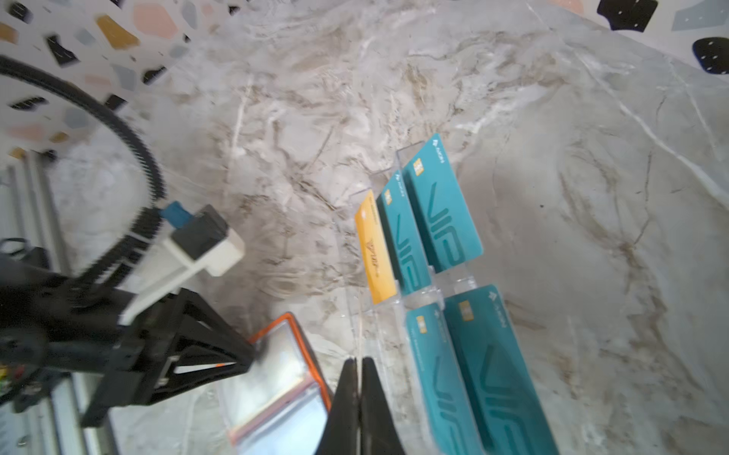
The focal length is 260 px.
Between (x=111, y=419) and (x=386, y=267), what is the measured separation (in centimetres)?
34.8

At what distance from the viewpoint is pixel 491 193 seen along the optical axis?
0.886ft

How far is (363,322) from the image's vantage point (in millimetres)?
256

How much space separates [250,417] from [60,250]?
0.38m

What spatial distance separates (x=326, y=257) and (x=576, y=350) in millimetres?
240

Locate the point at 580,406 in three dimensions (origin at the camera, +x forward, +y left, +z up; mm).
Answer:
(204, -176, -136)

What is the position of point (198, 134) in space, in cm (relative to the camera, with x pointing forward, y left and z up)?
(38.6, 24.4, 12.9)

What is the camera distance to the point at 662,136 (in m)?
0.25

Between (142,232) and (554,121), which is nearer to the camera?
(142,232)

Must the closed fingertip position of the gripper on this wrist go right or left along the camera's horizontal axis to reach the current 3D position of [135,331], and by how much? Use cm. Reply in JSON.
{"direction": "left", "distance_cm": 15.2}

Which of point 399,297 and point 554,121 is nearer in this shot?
point 399,297

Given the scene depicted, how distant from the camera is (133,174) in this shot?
1.280 ft

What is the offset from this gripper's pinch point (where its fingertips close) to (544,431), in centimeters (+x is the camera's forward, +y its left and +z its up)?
(2.6, -8.8, -4.1)

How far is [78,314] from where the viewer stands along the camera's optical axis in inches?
6.89

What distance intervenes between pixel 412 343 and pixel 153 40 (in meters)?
0.65

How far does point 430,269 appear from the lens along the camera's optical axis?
0.580 ft

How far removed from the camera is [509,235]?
254 millimetres

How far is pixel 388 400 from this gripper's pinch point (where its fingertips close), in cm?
17.1

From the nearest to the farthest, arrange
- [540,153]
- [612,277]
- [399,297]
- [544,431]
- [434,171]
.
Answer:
[544,431], [434,171], [399,297], [612,277], [540,153]

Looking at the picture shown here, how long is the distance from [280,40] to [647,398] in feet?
1.90

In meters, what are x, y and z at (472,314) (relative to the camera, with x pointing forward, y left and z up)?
(0.155, -0.068, -0.051)

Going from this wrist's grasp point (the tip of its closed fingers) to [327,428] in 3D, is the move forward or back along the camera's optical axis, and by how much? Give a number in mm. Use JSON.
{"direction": "back", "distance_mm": 31}

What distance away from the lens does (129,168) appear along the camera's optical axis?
0.40 m

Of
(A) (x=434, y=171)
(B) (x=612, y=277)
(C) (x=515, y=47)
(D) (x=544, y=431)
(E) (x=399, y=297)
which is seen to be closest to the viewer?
(D) (x=544, y=431)

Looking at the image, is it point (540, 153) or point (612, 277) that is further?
point (540, 153)

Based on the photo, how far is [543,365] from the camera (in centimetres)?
21.7

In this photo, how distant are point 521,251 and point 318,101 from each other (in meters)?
0.30
